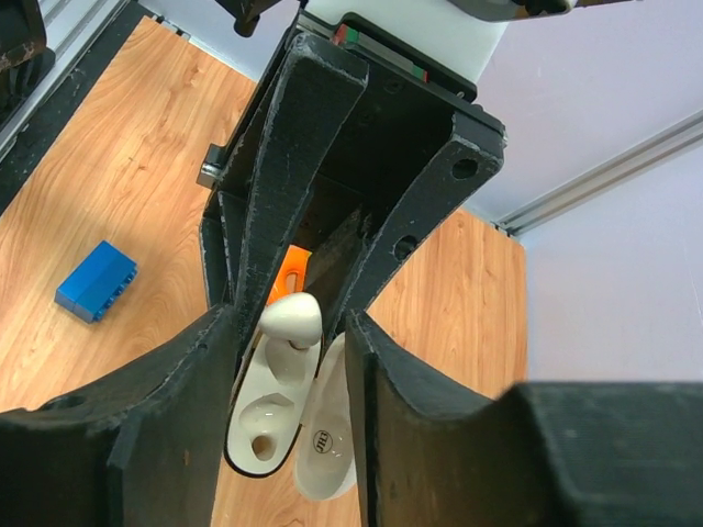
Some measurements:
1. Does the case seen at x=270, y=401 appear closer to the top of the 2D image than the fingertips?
no
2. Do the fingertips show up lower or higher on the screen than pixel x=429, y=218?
lower
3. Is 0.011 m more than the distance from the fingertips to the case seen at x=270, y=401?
no
